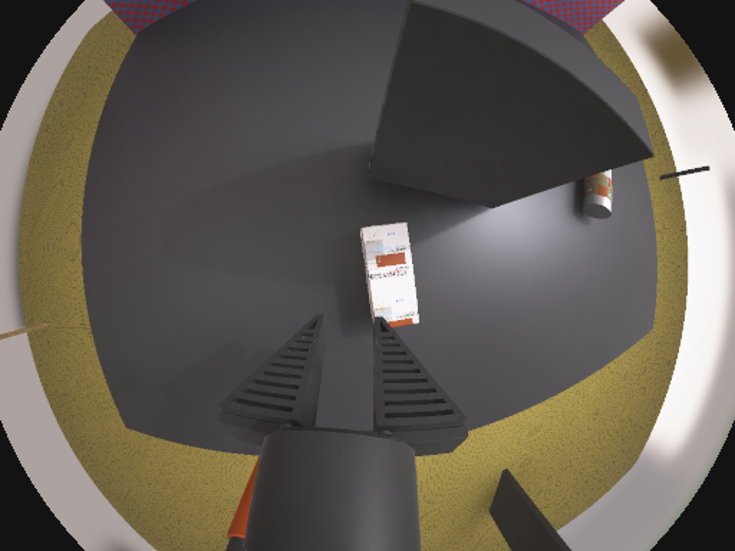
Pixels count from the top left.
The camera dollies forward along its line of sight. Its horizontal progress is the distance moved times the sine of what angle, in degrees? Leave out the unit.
5
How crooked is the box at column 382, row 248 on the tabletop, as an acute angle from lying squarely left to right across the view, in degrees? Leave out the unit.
82
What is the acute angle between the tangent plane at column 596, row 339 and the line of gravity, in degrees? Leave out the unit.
90
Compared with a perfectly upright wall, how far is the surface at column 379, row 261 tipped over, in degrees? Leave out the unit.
90
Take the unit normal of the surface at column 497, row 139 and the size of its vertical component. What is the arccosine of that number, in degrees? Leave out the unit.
90
